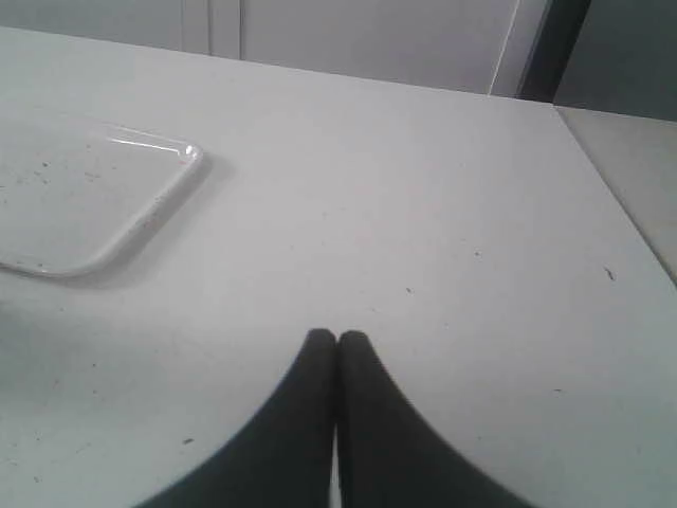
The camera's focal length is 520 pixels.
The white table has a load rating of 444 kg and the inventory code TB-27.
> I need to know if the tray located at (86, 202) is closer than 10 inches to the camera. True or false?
False.
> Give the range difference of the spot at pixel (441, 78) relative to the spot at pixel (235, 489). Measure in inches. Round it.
32
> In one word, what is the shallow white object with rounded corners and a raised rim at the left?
Tray
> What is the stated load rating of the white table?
444 kg
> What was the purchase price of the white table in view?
The photo cannot show this.
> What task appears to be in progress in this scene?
No specific task is evident, as the gripper is merely positioned above a mostly empty white surface.
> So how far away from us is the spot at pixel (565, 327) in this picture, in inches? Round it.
14
